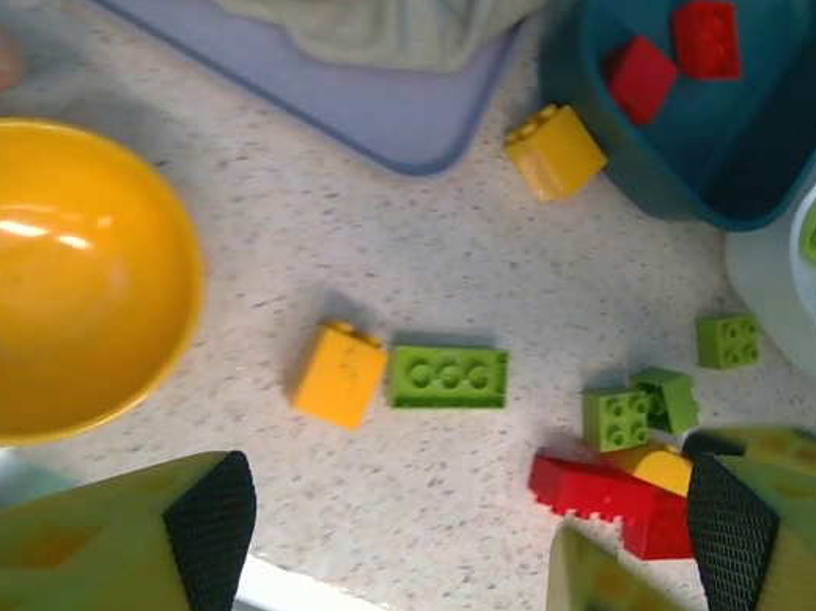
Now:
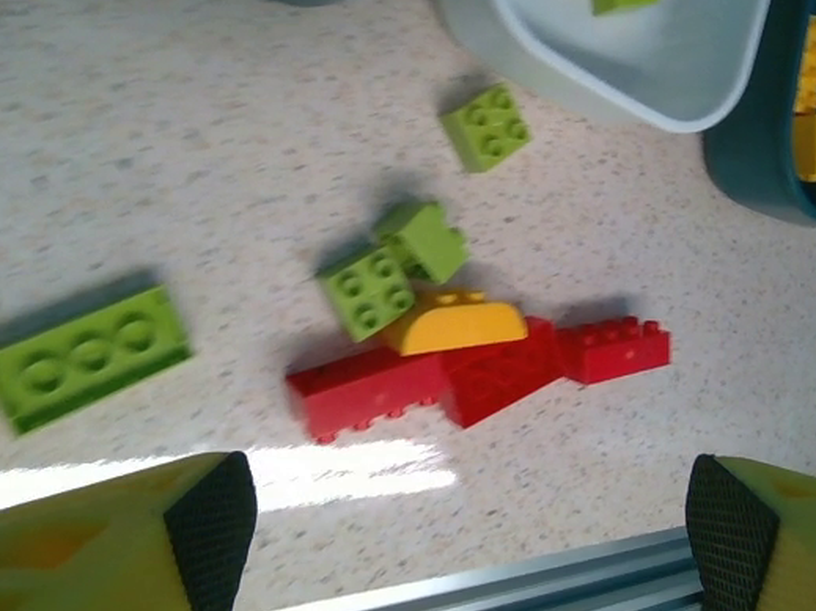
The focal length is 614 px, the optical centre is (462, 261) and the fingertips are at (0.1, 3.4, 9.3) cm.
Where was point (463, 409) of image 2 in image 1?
[647, 543]
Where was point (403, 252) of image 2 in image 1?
[654, 401]
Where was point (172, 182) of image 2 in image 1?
[531, 289]
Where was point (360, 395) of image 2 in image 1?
[596, 489]
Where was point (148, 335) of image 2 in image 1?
[484, 380]
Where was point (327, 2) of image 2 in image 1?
[663, 218]
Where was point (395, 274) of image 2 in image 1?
[644, 413]
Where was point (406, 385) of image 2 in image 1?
[626, 500]
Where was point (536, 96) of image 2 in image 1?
[763, 333]
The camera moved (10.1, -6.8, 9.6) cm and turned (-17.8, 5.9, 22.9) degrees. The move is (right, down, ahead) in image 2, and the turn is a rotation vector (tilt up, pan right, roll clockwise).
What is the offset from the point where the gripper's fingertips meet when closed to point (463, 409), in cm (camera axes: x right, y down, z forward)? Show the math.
Match in image 1: (647, 543)
Lens distortion: small
Without the rotation = (647, 543) rotated by (17.8, -5.9, -22.9) degrees = (621, 264)
Disparity in x = 621 - 463 = 158 px
Pixels from centre = 621 - 462 = 159 px
Depth = (focal length * move right - pixels from centre * move ahead) / disparity = (614 * 10.1 - 159 * 9.6) / 158 = (6201.4 - 1526.4) / 158 = 4675 / 158 = 29.6 cm
Right of the camera = (x - centre x) * depth / focal length = (463 - 462) * 29.6 / 614 = 0.0 cm
Down from the camera = (y - centre y) * depth / focal length = (409 - 261) * 29.6 / 614 = 7.1 cm
Offset = (right, down, depth) - fingertips = (0.0, 7.1, 29.6) - (0.1, 3.4, 9.3) = (-0.1, 3.7, 20.3) cm
Between the fingers? no
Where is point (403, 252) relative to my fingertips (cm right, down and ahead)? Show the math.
Match in image 1: (654, 401)
Lens distortion: small
Without the rotation = (654, 401) rotated by (17.8, -5.9, -22.9) degrees = (588, 141)
Disparity in x = 588 - 403 = 185 px
Pixels from centre = 588 - 462 = 126 px
Depth = (focal length * move right - pixels from centre * move ahead) / disparity = (614 * 10.1 - 126 * 9.6) / 185 = (6201.4 - 1209.6) / 185 = 4991.8 / 185 = 27.0 cm
Right of the camera = (x - centre x) * depth / focal length = (403 - 462) * 27.0 / 614 = -2.6 cm
Down from the camera = (y - centre y) * depth / focal length = (252 - 261) * 27.0 / 614 = -0.4 cm
Offset = (right, down, depth) - fingertips = (-2.6, -0.4, 27.0) - (0.1, 3.4, 9.3) = (-2.7, -3.8, 17.7) cm
Between the fingers? no
